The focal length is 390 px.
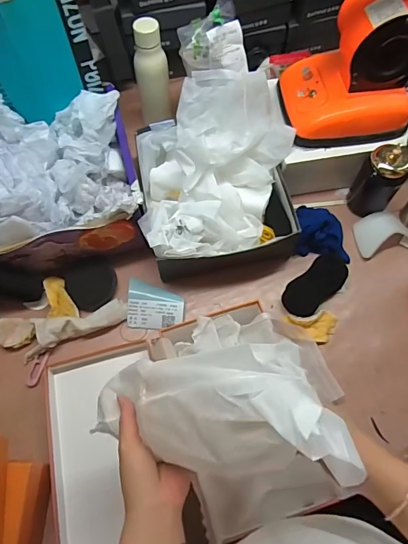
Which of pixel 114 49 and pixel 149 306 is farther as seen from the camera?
pixel 114 49

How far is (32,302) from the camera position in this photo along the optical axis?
2.365 ft

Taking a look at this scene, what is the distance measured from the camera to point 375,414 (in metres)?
0.634

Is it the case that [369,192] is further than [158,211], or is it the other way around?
[369,192]

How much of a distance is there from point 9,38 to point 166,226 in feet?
1.265

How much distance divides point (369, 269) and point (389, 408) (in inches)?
9.46

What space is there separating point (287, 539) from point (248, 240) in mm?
422

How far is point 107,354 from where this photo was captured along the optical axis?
69.1 centimetres

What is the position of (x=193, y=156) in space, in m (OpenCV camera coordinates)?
(-0.018, -0.200, 0.658)

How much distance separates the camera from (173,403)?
38.0 cm

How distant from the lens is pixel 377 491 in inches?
14.95

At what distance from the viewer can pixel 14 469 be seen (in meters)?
0.535

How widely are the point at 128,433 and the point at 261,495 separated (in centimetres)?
24.6

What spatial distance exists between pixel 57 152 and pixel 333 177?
1.833ft

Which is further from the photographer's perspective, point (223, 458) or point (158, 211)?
point (158, 211)

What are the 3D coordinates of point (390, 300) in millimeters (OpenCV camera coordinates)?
(337, 51, 712)

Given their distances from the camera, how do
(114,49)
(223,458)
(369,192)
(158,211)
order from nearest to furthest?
(223,458) < (158,211) < (369,192) < (114,49)

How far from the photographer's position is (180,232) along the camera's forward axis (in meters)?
0.634

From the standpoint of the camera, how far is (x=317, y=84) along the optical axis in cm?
68.6

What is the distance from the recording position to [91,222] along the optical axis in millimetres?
628

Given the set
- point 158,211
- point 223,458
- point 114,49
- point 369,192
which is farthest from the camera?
point 114,49

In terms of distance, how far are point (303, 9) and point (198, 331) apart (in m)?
0.757

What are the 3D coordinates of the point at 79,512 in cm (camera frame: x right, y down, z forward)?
(-18.6, 36.0, 59.1)
